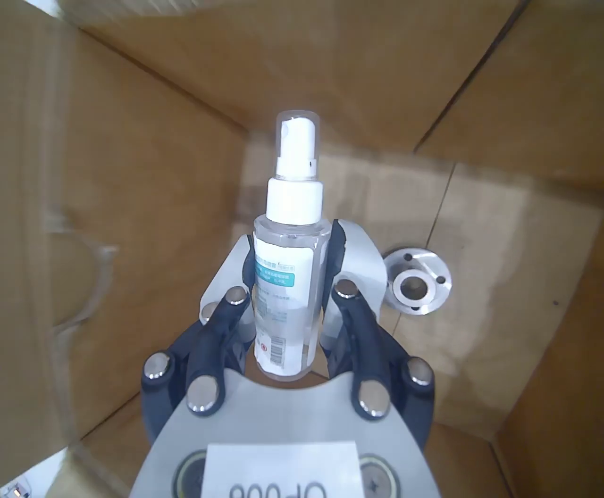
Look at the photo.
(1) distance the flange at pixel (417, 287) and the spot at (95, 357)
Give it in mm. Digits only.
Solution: 230
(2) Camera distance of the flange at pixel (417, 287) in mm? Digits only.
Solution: 176
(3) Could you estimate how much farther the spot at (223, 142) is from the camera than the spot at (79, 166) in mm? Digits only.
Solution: 84
